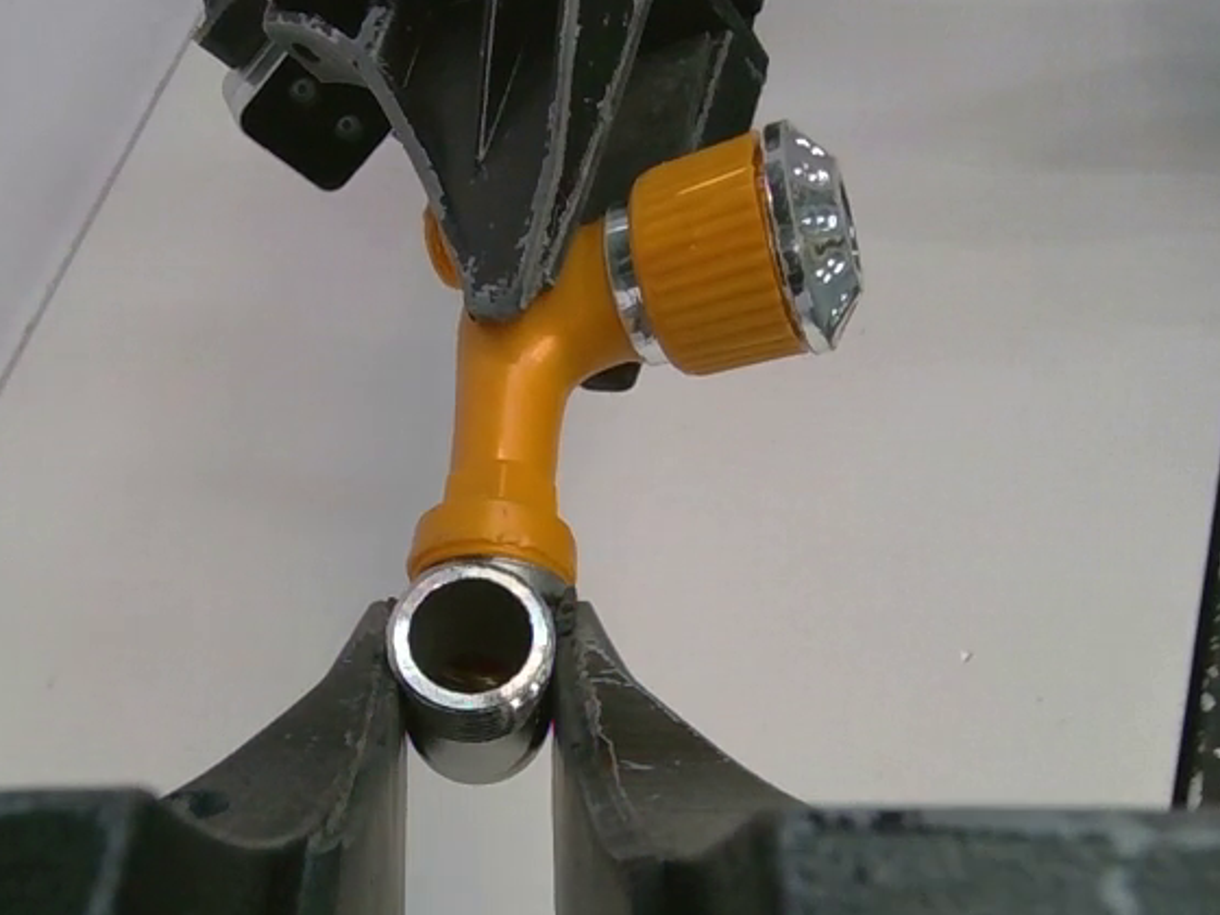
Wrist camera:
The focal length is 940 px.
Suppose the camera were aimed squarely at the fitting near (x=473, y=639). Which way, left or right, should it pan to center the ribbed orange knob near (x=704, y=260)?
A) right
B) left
A) right
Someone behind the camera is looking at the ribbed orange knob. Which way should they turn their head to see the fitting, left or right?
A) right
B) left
B) left
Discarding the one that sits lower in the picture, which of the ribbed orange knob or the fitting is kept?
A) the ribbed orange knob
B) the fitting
A) the ribbed orange knob
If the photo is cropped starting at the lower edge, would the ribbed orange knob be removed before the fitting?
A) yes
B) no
B) no
